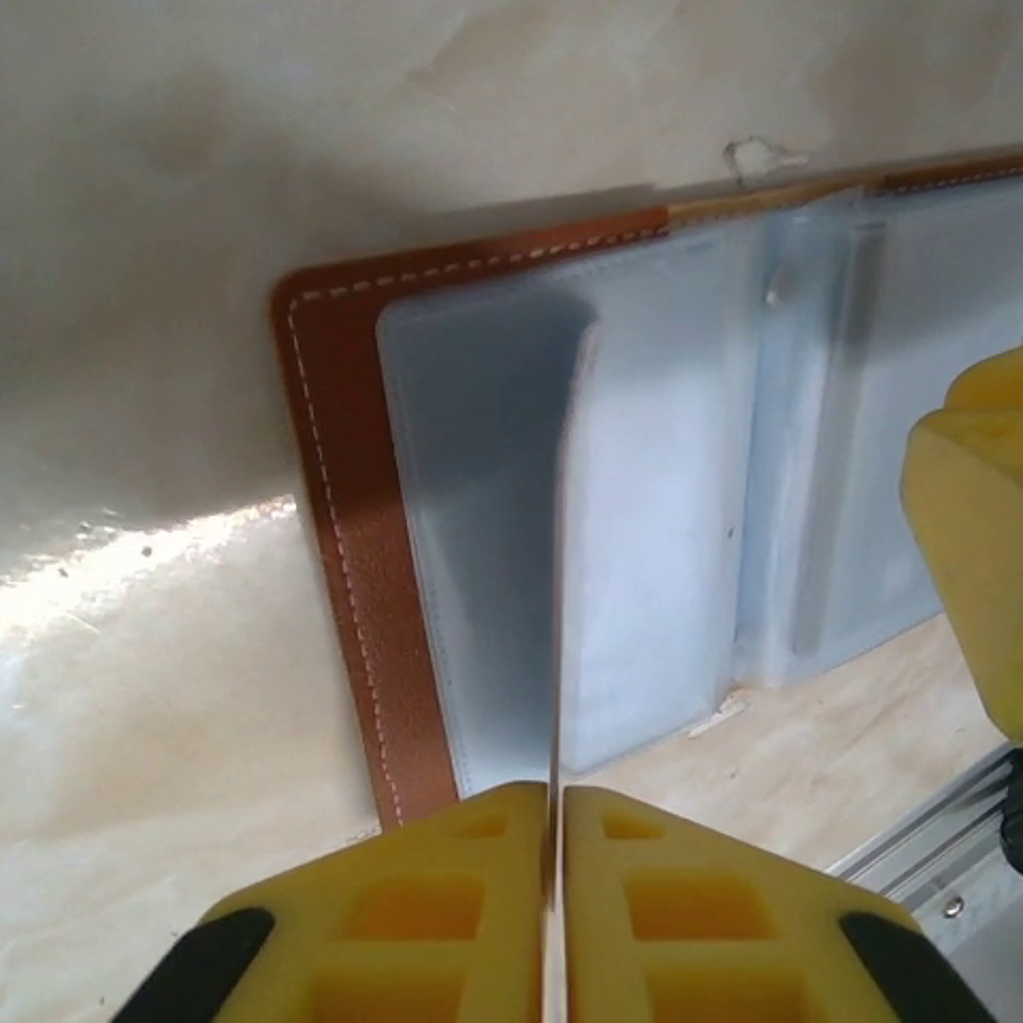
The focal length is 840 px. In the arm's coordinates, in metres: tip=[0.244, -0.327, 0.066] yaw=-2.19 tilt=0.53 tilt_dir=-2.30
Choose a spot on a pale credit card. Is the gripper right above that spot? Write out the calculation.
Pale credit card: pixel (561, 533)
Spot straight below the gripper: (398, 603)
Error right in the picture ~ 0.028 m
Error up in the picture ~ 0.007 m
Picture right, in the arm's axes = (cos(yaw), sin(yaw)) = (cos(-2.19), sin(-2.19)) = (-0.580, -0.814)
Picture up, in the arm's axes = (-sin(yaw), cos(yaw)) = (0.814, -0.580)
Move = error right * picture right + error up * picture up = 0.028 * (-0.580, -0.814) + 0.007 * (0.814, -0.580) = (-0.011, -0.027) m
Target = tip + move = (0.244, -0.327) + (-0.011, -0.027) = (0.233, -0.354) m
Length of the move = sqrt((-0.011)**2 + (-0.027)**2) = 0.029 m
Lined up (within 0.02 m)? 0.029 >= 0.02, so no
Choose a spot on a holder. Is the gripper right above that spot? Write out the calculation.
Holder: pixel (661, 491)
Spot straight below the gripper: (398, 603)
Error right in the picture ~ 0.047 m
Error up in the picture ~ 0.009 m
Picture right, in the arm's axes = (cos(yaw), sin(yaw)) = (cos(-2.19), sin(-2.19)) = (-0.580, -0.814)
Picture up, in the arm's axes = (-sin(yaw), cos(yaw)) = (0.814, -0.580)
Move = error right * picture right + error up * picture up = 0.047 * (-0.580, -0.814) + 0.009 * (0.814, -0.580) = (-0.020, -0.043) m
Target = tip + move = (0.244, -0.327) + (-0.020, -0.043) = (0.224, -0.370) m
Length of the move = sqrt((-0.020)**2 + (-0.043)**2) = 0.047 m
Lined up (within 0.02 m)? 0.047 >= 0.02, so no
